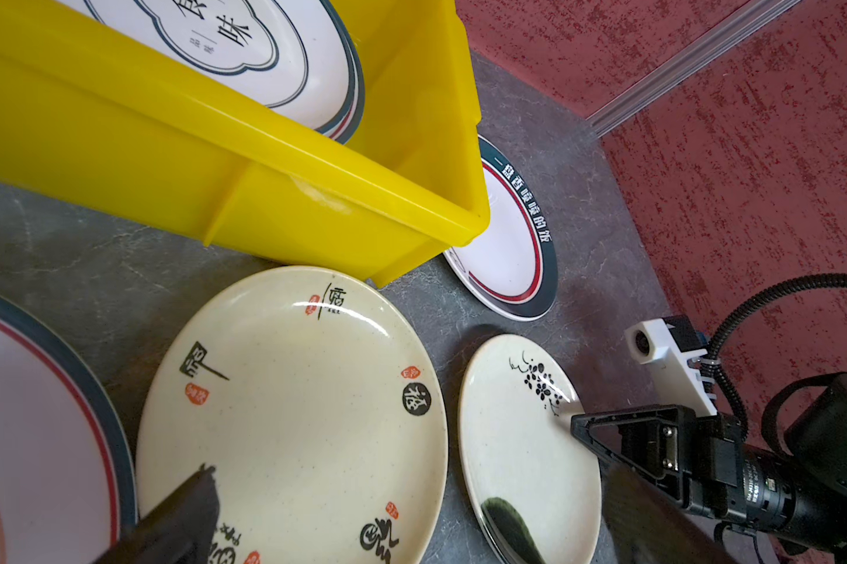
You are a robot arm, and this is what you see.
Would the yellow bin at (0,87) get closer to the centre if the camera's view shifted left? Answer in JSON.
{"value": "yes"}
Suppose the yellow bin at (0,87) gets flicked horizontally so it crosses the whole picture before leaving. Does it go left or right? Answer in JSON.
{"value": "right"}
